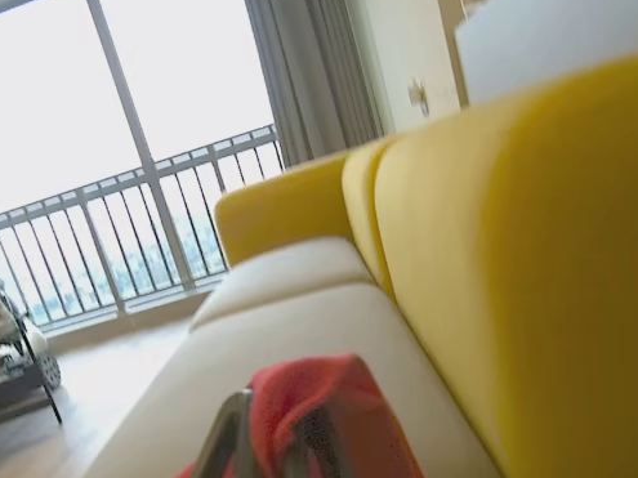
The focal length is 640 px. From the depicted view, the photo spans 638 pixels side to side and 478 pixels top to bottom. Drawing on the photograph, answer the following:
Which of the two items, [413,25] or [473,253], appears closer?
[473,253]

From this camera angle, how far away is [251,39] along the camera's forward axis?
13.105 ft

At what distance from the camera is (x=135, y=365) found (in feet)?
10.01

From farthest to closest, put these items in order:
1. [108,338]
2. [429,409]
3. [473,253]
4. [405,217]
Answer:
[108,338] > [405,217] > [429,409] > [473,253]

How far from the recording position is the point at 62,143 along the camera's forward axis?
4100 mm

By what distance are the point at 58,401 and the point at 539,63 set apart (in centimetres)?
242.0

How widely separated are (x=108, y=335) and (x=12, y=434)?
1565 millimetres

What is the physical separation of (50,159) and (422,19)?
284.4 centimetres

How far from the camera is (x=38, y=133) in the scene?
409.4 cm

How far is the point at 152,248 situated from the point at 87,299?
584mm

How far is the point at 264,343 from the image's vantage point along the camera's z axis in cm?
125.8

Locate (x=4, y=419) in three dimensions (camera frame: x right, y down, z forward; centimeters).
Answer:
(-137.6, 77.7, 260.3)

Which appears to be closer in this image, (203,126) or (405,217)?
(405,217)

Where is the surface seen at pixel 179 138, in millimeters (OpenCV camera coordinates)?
(-870, -615, 4086)

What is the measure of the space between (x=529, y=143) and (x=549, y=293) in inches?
5.16

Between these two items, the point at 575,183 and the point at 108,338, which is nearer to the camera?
the point at 575,183

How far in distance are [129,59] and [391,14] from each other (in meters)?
2.01

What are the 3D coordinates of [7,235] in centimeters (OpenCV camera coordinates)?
(-206.5, -3.4, 414.1)

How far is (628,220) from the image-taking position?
1.846ft

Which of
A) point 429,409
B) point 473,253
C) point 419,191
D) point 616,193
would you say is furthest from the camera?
point 419,191

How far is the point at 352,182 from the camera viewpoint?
88.87 inches

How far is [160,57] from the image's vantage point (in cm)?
403.6

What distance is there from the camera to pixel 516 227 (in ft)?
1.95
